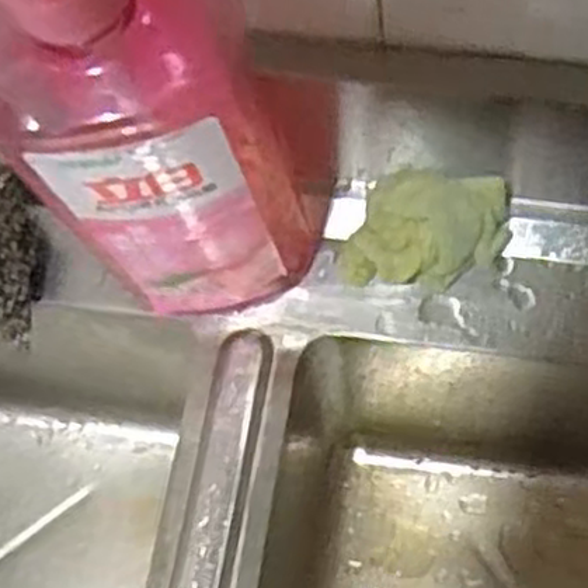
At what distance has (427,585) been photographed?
604mm

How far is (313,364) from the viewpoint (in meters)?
0.515

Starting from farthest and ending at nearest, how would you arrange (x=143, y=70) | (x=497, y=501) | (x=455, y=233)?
(x=497, y=501), (x=455, y=233), (x=143, y=70)

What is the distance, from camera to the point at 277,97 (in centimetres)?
49.3

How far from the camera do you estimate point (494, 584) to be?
0.599m

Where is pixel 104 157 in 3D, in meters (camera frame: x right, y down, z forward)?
(-0.063, -0.045, 0.359)

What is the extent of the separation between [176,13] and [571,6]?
0.197m

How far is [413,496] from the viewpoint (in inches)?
24.71

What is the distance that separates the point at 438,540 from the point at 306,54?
0.309 meters

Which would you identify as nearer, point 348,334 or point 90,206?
point 90,206

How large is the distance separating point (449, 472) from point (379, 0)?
30.1cm

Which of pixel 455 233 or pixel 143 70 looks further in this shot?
pixel 455 233

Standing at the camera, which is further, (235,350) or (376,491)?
(376,491)

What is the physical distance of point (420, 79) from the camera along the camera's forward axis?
500 mm

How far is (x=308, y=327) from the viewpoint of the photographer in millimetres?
501

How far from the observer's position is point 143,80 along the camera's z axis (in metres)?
0.384

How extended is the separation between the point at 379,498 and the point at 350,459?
0.032 metres

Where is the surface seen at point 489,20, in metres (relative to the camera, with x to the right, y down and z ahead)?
(0.093, -0.129, 0.480)

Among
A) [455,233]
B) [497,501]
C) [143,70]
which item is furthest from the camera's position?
[497,501]

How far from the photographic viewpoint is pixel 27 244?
1.694 ft

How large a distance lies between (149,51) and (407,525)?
0.357m

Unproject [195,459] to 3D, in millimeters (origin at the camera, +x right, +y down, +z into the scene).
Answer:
(-46, 79, 475)

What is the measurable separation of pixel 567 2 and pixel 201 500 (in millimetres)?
290
